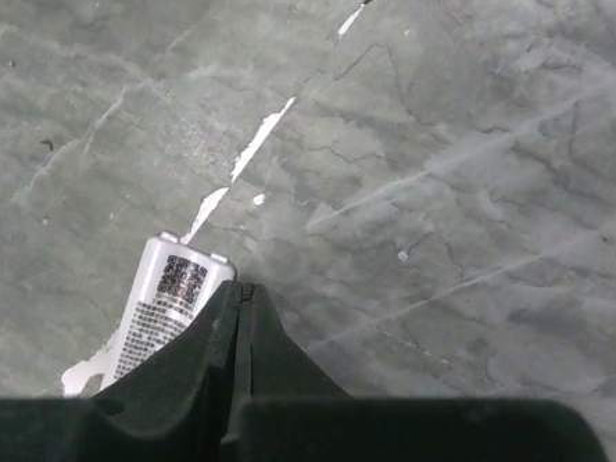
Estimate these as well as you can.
how about the point at (157, 181), is it farther than 7 centimetres from the camera

yep

From the point at (301, 63), how far is the point at (113, 283) in cm?

7.7 centimetres

Camera-to-point at (318, 7) range in cm?

12.8 centimetres

Find the depth of the point at (301, 63). (in cm)

13.3 centimetres

Please determine whether the point at (113, 283) is closer to the camera than the point at (525, 45).

nope

